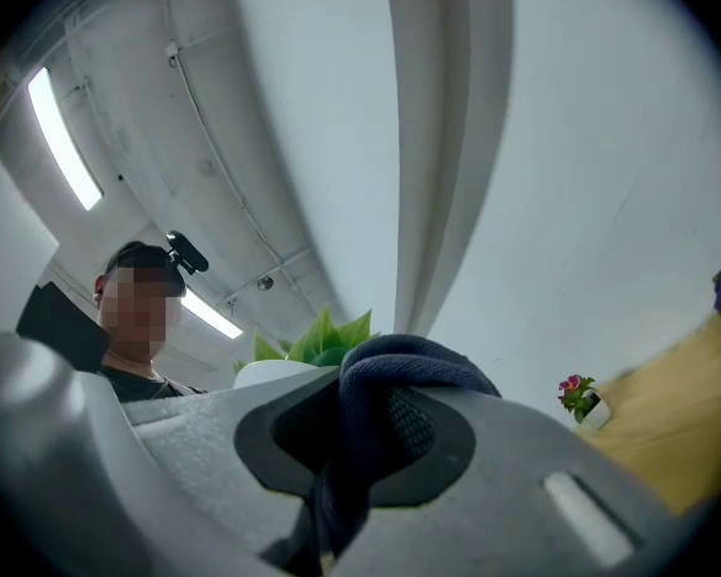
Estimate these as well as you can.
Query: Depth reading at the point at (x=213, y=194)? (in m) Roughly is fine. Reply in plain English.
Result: 1.5 m from the camera.
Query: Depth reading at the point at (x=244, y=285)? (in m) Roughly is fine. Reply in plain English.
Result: 2.3 m from the camera.
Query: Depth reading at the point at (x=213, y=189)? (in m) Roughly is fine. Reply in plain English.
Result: 1.4 m from the camera.
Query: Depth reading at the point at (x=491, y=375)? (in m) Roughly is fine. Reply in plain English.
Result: 0.8 m from the camera.
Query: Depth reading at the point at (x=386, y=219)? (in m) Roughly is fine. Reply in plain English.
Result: 0.5 m from the camera.
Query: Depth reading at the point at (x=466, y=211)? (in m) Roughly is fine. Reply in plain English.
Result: 0.5 m from the camera.
